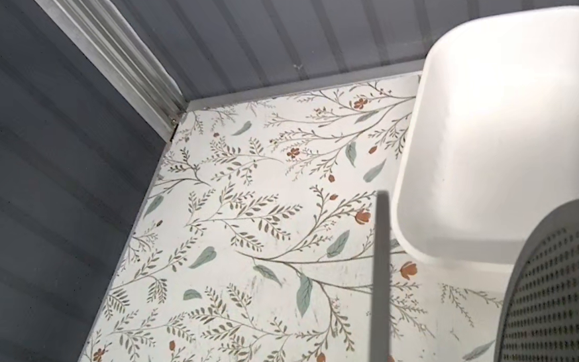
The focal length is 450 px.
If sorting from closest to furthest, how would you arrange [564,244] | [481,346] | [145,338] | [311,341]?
[564,244] → [481,346] → [311,341] → [145,338]

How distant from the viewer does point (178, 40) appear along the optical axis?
630 millimetres

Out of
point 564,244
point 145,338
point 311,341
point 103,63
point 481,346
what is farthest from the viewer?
point 103,63

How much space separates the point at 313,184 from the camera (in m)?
0.474

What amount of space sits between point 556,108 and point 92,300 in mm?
547

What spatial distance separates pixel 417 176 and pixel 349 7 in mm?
238

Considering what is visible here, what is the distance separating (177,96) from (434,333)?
50.5cm

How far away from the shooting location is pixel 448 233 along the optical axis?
368mm

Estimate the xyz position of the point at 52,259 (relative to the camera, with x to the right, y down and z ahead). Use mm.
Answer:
(-249, 84, 538)

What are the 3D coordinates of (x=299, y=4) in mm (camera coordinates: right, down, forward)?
(17, -186, 540)

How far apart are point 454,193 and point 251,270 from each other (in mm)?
208

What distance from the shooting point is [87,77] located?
0.610m

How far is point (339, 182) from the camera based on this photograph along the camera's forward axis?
46.0 cm

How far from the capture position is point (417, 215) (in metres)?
0.359

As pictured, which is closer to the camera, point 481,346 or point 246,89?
point 481,346

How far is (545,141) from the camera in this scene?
1.225 feet

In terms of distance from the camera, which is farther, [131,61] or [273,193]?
[131,61]

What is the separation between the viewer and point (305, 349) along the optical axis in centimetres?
37.2

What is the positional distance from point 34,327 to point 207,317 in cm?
19.7

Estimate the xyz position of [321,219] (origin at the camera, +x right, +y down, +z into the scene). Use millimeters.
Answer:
(35, 37, 443)

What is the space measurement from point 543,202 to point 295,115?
30.2cm

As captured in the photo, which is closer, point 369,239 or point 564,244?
point 564,244

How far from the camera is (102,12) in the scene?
607mm
